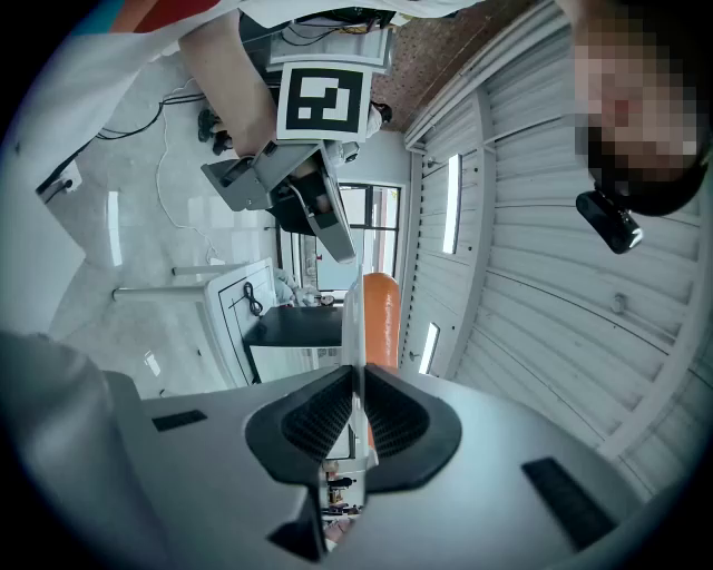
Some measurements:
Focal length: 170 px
1. The point at column 343, row 170 nearer to the lens than the point at column 459, row 342? Reply YES or NO.
NO
2. How far is the point at column 296, row 294 beyond the point at column 472, row 375 as seen from the camera?
71 cm
3. If you stretched a string from the point at column 459, row 342 straight to the point at column 343, row 170, how long would it be?
368 cm
4. Judging from the image, how far is the point at column 485, row 332 from the point at column 296, row 294?
264 cm
5. How far away does the point at column 406, row 233 sit from the point where this was shot?
355 cm
6. Let me know the depth of the point at column 283, row 242.
313 cm
7. what is distance between the point at column 472, row 375 and the point at column 406, row 233
295 cm
8. depth of the point at column 485, row 332
170 cm
